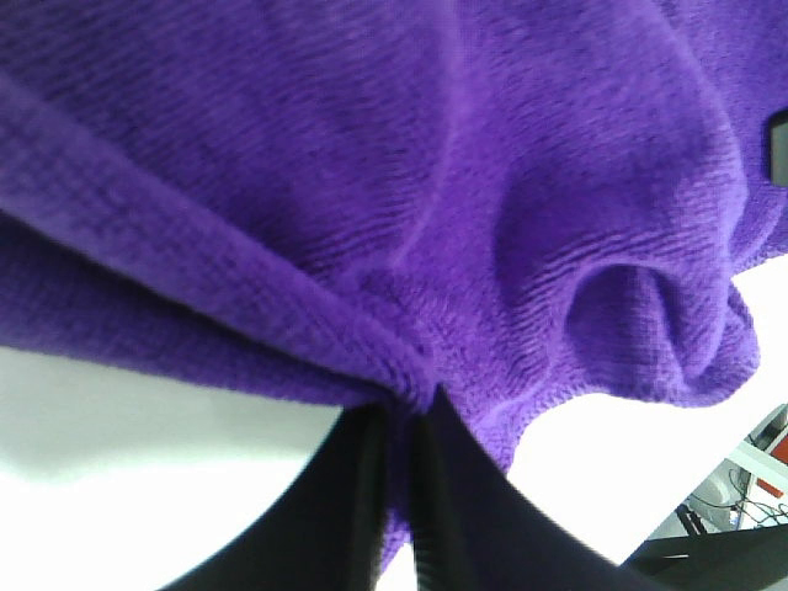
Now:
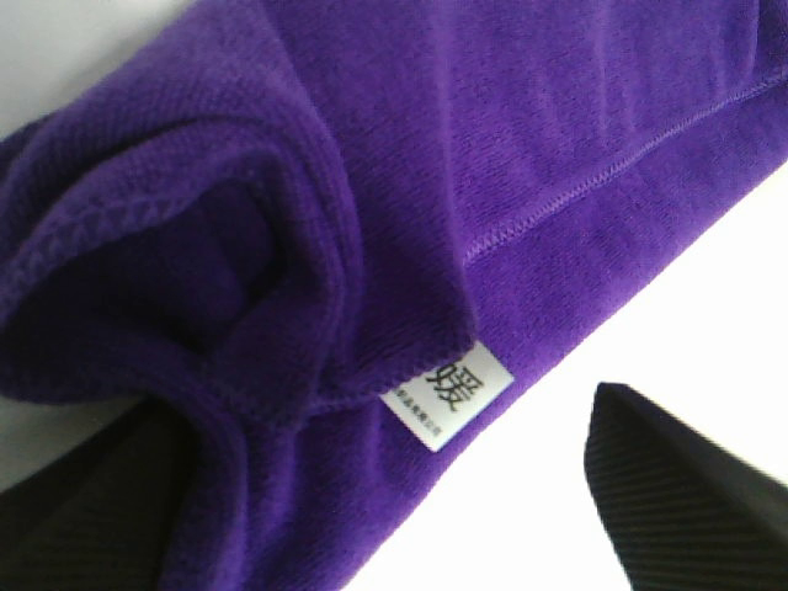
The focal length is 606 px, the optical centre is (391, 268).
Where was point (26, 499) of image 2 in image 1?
on the gripper
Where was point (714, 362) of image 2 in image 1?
out of view
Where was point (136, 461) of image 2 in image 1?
on the gripper
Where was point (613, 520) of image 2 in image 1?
on the gripper
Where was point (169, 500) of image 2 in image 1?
on the gripper
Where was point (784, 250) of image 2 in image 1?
out of view
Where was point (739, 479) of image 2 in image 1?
on the gripper
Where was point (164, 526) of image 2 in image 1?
on the gripper
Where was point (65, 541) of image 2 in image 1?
on the gripper
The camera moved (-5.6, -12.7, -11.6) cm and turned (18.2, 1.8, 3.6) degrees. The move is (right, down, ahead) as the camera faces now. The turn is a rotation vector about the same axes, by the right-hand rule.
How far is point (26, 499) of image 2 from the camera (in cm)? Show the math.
In image 1: it moves with the camera, so can't triangulate
Depth ~ 7.8 cm
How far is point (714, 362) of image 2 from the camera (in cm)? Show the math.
In image 1: out of view, so can't triangulate
Depth ~ 26.9 cm
